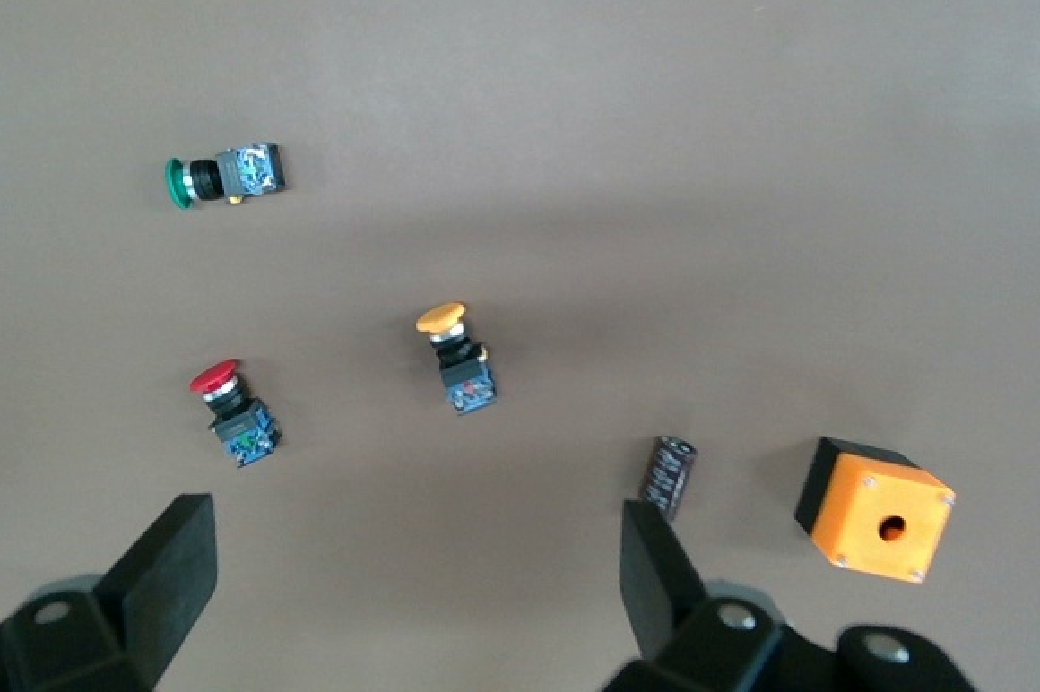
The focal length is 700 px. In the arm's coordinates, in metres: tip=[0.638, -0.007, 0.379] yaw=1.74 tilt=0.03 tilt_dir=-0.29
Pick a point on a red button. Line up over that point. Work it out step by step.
Red button: pixel (221, 373)
Where the gripper would land: (459, 269)
Gap right in the picture ≈ -0.184 m
Gap up in the picture ≈ -0.076 m
Picture right, in the arm's axes = (cos(yaw), sin(yaw)) = (cos(1.74), sin(1.74)) = (-0.168, 0.986)
Picture up, in the arm's axes = (-sin(yaw), cos(yaw)) = (-0.986, -0.168)
Move = gap right × picture right + gap up × picture up = -0.184 × (-0.168, 0.986) + (-0.076) × (-0.986, -0.168) = (0.106, -0.169) m
New position = tip + move = (0.638, -0.007) + (0.106, -0.169) = (0.744, -0.176) m
Distance to move = √(0.106² + (-0.169)²) = 0.199 m
Lined up to begin with (within 0.02 m)? 0.199 ≥ 0.02, so no
